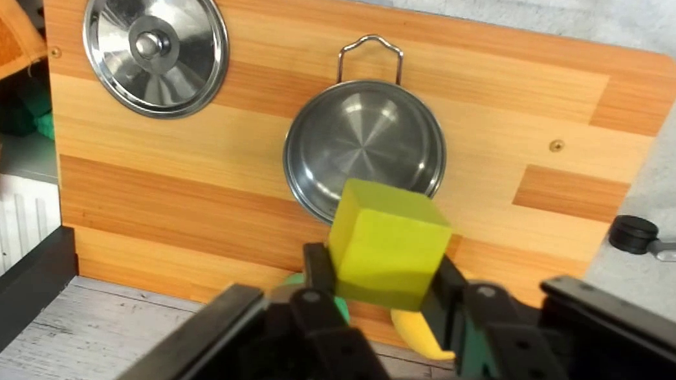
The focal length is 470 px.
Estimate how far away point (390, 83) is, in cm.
29.4
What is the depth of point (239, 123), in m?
0.334
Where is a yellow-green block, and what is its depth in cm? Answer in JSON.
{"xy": [394, 249], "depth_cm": 14.5}
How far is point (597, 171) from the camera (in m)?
0.321
